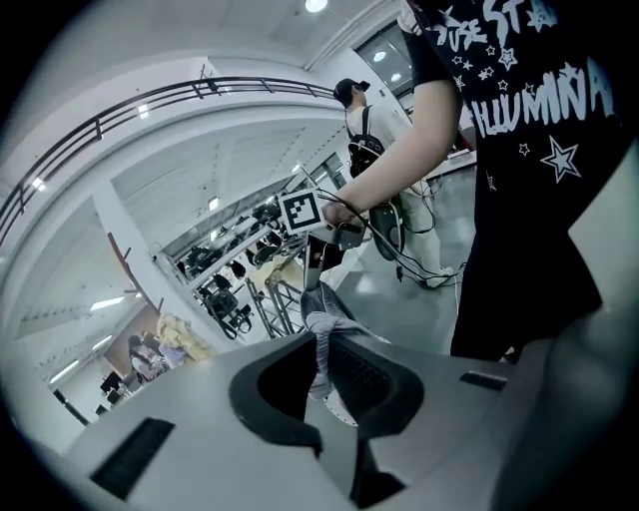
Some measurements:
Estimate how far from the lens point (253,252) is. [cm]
204.4
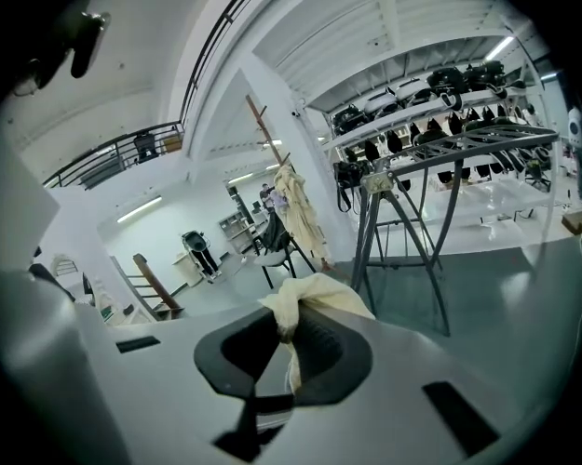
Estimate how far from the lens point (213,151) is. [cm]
281.9
